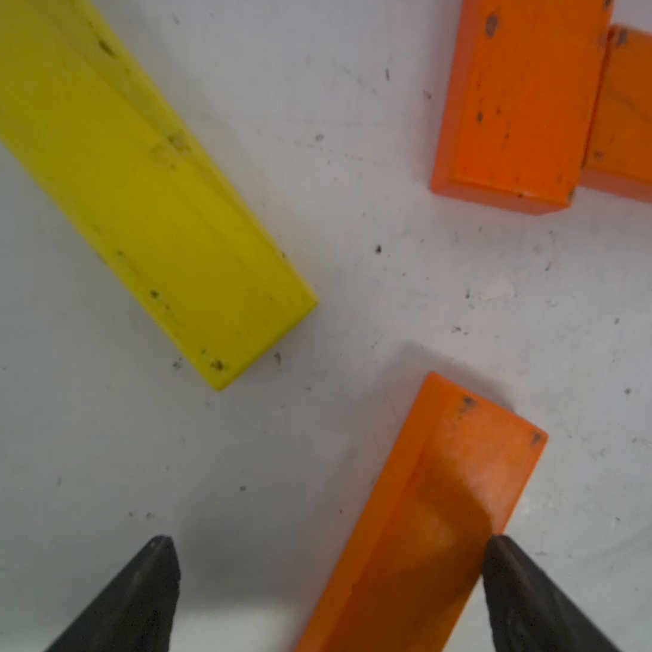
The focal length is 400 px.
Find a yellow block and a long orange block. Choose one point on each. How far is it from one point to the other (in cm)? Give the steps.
Yellow block: pixel (8, 27), depth ≈ 7.0 cm
Long orange block: pixel (537, 12), depth ≈ 8.2 cm
Difference across the image ≈ 9.9 cm
Depth difference = 8.2 - 7.0 = 1.2 cm
Straight-line distance = sqrt(difference across the image^2 + depth difference^2) = sqrt(9.9^2 + 1.2^2) = 10.0 cm
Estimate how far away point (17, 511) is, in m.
0.095
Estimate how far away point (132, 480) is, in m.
0.097
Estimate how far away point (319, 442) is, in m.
0.101
